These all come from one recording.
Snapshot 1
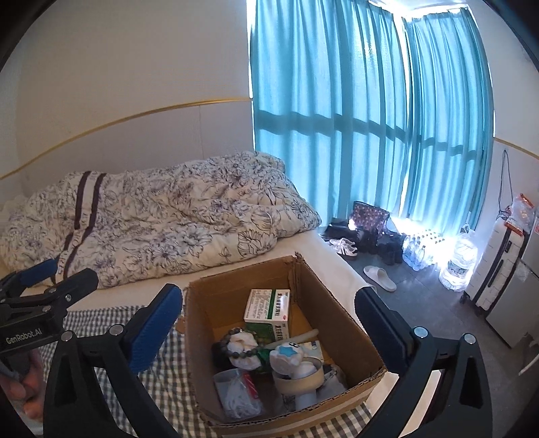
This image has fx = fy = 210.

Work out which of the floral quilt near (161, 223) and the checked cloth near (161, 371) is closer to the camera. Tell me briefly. The checked cloth.
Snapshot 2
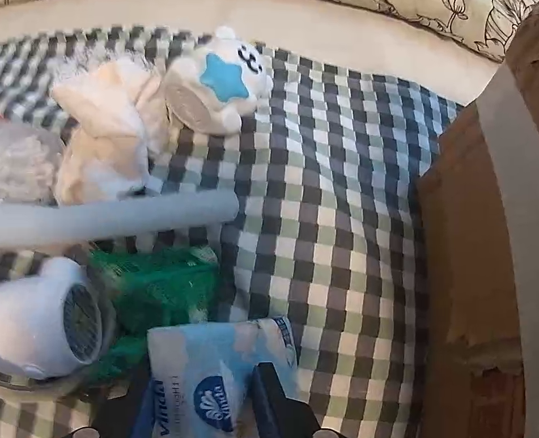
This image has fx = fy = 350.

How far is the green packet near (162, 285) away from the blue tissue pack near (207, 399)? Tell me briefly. Estimated: 0.048 m.
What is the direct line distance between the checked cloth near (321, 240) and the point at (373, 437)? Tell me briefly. Looks like 0.101 m.
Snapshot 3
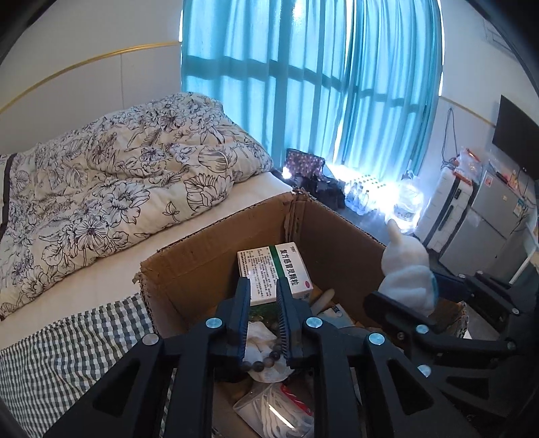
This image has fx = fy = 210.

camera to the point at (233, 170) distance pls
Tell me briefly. Somewhere near 0.477 m.
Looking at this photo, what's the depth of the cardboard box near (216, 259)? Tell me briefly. About 0.246 m from the camera.
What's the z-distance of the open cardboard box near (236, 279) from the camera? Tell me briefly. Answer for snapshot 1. 0.380 m or so.
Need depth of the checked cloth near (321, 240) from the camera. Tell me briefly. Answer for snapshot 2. Estimated at 0.174 m.
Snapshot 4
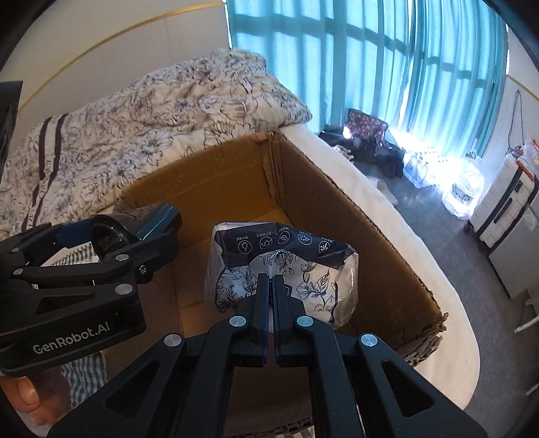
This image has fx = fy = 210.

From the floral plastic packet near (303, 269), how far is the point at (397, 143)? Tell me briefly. Approximately 1.910 m.
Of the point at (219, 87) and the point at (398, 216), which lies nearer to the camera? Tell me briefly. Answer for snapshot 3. The point at (219, 87) is closest.
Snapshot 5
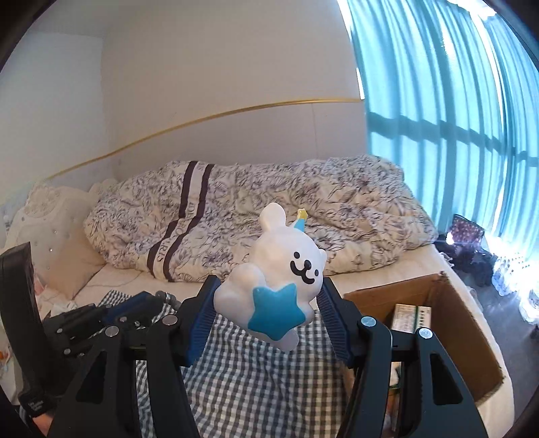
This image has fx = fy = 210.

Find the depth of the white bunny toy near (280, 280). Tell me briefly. The camera is 0.098 m from the white bunny toy near (280, 280).
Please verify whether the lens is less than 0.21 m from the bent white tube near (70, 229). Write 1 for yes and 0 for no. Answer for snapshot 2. 1
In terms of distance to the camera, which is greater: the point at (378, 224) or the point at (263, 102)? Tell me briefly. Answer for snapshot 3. I'd go with the point at (378, 224).
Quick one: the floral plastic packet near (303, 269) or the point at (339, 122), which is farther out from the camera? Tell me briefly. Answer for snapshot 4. It would be the point at (339, 122).
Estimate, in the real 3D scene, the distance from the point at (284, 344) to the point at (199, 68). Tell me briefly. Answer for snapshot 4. Approximately 0.762 m.
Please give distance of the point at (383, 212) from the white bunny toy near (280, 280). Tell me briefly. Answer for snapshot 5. approx 0.663 m
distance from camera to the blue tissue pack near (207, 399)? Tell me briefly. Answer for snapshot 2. About 0.090 m from the camera.
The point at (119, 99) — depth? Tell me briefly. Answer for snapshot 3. It's about 0.712 m away.
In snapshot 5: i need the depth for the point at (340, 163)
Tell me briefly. Somewhere near 0.859 m.
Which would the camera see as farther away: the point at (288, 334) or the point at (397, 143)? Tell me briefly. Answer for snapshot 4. The point at (397, 143), by depth.
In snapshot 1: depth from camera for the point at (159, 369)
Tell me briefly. It's about 0.315 m away.
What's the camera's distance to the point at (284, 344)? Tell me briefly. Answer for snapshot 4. That's 0.069 m.
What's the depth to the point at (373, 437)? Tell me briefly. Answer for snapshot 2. Estimated at 0.140 m.
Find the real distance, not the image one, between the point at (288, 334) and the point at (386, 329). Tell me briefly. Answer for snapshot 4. The distance is about 0.135 m.
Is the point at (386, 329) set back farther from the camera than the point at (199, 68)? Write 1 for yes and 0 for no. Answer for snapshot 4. 0
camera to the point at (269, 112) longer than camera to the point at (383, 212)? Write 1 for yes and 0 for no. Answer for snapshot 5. 1
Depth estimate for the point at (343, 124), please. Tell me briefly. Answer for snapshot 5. 1.108 m, roughly.
